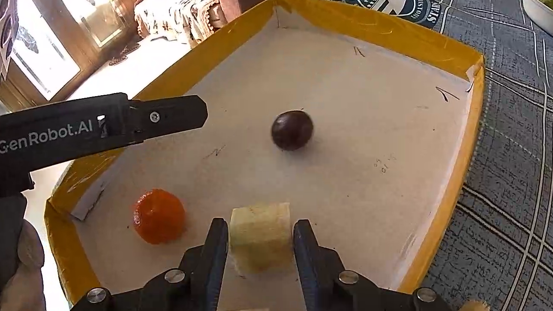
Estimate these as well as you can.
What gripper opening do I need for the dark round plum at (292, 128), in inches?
Around 1.1 in across.
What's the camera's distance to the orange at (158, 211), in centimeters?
Its depth is about 15.1 cm.
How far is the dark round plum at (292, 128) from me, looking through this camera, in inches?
The camera is 6.7 in from the dark round plum at (292, 128).
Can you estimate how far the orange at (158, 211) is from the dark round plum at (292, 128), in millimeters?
It comes to 100 mm.
